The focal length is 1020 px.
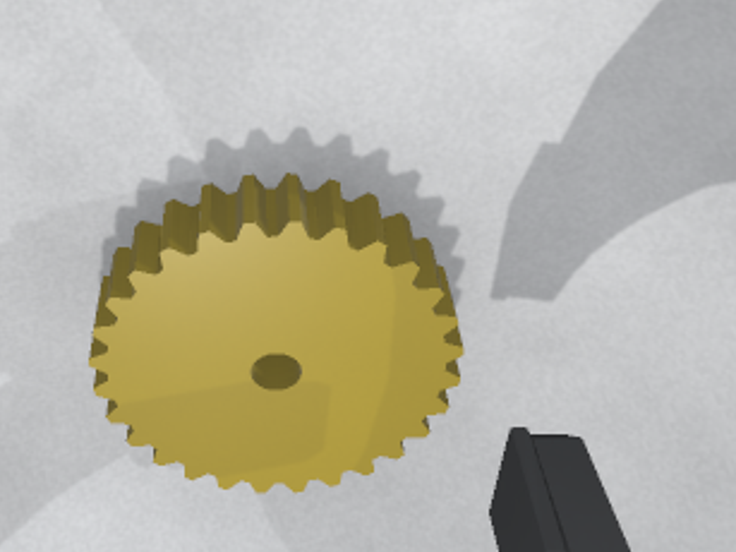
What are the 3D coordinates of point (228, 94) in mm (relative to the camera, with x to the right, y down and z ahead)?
(-15, -20, 111)

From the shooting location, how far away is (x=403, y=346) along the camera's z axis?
0.123 metres

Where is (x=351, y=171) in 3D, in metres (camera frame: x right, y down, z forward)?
(-0.002, -0.012, 0.119)

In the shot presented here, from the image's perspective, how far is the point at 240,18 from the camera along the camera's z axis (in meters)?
0.106

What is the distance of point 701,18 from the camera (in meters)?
0.103

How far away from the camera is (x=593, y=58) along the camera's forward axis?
4.41 inches

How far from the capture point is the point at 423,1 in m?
0.107

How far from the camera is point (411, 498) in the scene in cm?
14.6

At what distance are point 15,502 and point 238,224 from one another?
0.054m

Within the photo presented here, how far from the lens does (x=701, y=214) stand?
0.119m

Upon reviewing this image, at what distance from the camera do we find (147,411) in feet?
0.414

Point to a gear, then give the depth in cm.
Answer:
[264, 301], 11.7 cm
